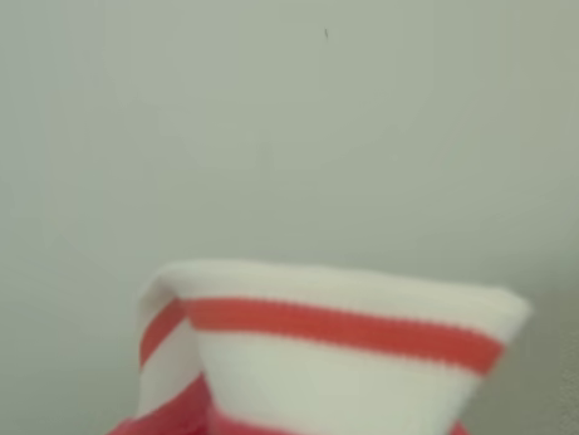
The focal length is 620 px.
Estimate the distance from the camera to the spot at pixel <215, 174>.
[A] 13.2 inches
[B] 25.9 inches
-> B
Under 42 inches from the camera, the spot at pixel <201, 220>?
[A] No
[B] Yes
-> B
Taking depth into account, what's the distance between the spot at pixel <508, 265> and the spot at pixel <201, 220>?
[A] 17.4 inches
[B] 11.7 inches
-> A
Estimate how far from the lens the spot at pixel <508, 265> is.
[A] 33.6 inches
[B] 170.5 inches
[C] 57.7 inches
[D] 99.2 inches
-> A
